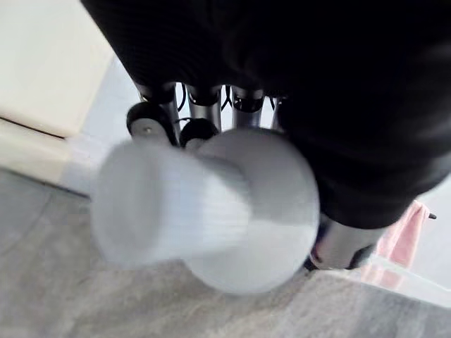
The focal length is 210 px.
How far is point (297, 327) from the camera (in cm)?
11.0
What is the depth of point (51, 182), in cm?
7.7
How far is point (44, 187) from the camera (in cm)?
7.6
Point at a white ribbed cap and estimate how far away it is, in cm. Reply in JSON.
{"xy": [166, 203], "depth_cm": 5.2}
